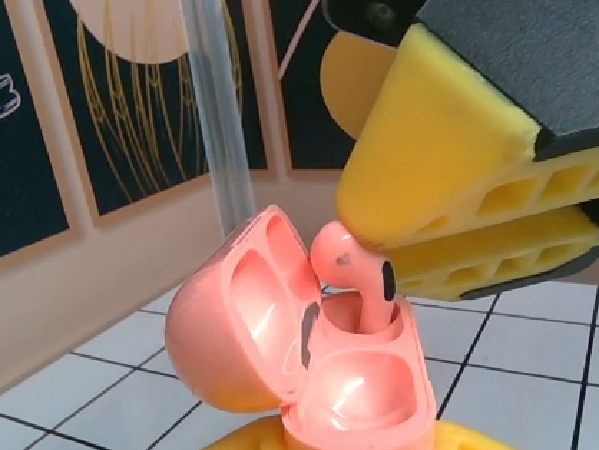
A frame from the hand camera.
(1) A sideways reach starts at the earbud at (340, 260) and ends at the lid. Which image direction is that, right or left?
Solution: left
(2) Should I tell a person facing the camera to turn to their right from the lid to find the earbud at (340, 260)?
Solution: no
